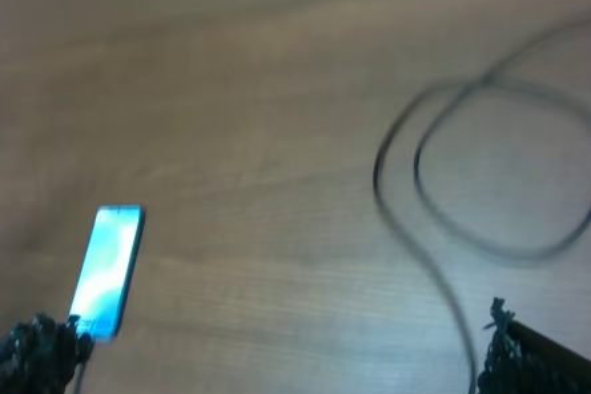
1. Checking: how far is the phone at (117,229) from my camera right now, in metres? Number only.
0.552
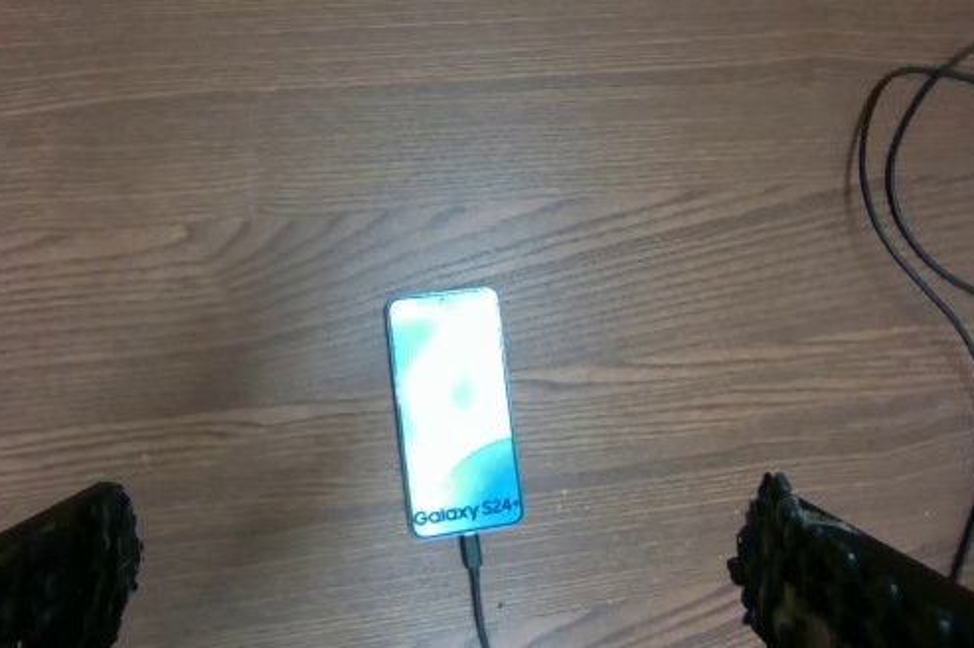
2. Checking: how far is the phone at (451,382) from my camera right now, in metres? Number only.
0.428
